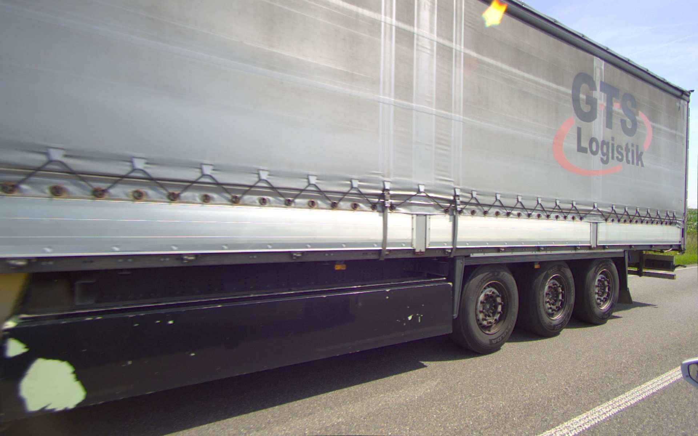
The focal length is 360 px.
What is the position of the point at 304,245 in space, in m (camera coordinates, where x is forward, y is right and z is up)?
(2.85, -0.38, -0.19)

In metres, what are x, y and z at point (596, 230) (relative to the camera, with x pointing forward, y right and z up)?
(5.26, 3.60, -0.14)

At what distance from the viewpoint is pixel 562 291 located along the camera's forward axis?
16.8 ft

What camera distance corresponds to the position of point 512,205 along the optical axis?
423 cm

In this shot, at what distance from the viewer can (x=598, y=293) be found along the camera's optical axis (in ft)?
18.0

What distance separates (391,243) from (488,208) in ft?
4.69

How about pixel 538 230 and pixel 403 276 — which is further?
pixel 538 230

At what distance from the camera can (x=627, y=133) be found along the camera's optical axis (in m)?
5.85

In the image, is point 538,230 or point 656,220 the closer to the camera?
point 538,230

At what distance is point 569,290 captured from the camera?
16.6ft

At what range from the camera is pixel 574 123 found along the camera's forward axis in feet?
16.2

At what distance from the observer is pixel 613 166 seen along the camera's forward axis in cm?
548

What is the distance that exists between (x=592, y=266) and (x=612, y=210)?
977 mm

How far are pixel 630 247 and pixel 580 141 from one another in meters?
2.36

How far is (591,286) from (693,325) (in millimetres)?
1544

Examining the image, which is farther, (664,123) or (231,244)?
(664,123)

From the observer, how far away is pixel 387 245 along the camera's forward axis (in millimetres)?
3305

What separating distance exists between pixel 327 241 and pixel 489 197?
210cm

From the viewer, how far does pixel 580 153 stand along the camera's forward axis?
16.4ft

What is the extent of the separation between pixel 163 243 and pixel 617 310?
6.92 metres

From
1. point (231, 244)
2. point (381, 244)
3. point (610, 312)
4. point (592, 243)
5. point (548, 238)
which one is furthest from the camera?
point (610, 312)

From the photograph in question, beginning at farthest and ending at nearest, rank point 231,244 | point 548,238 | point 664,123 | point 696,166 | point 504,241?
point 696,166
point 664,123
point 548,238
point 504,241
point 231,244

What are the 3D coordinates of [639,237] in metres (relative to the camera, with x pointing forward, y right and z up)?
(6.08, 4.89, -0.28)
